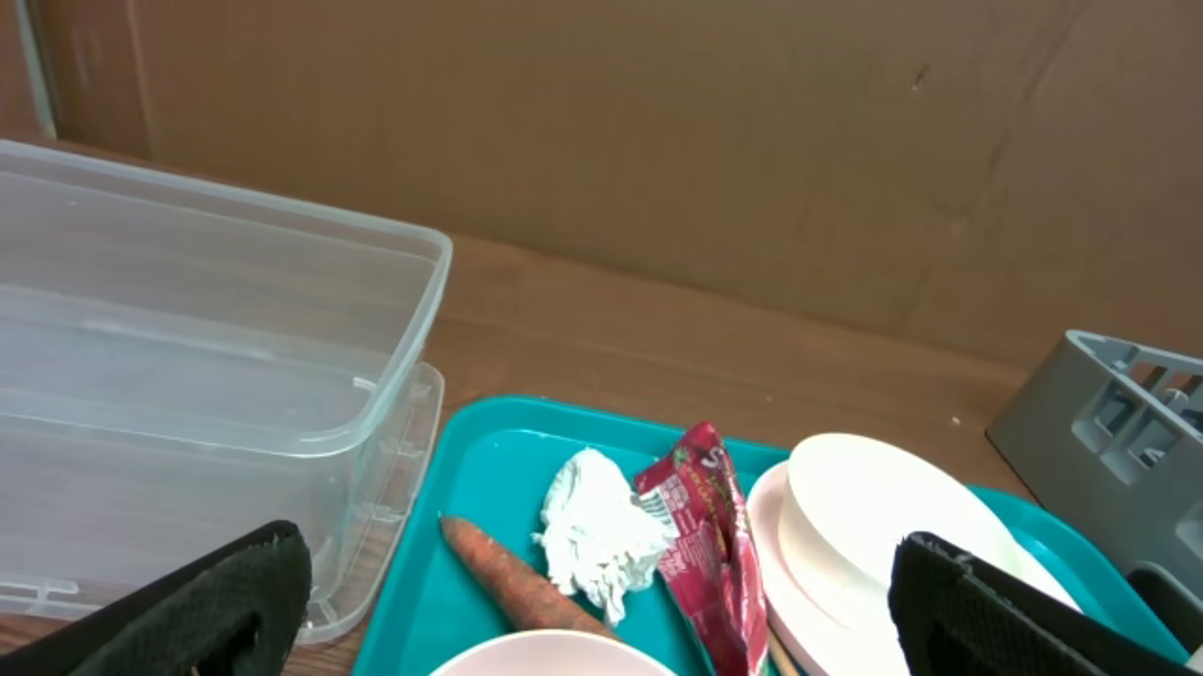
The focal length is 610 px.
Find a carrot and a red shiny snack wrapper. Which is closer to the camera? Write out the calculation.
Carrot: pixel (536, 609), depth ≈ 24.7 cm
Red shiny snack wrapper: pixel (707, 564), depth ≈ 29.4 cm
Comparison: 24.7 < 29.4
Closer: carrot
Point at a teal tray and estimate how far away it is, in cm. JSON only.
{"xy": [515, 434], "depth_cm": 36.8}
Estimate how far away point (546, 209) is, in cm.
60.2
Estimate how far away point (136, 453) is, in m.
0.190
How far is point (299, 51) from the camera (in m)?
0.547
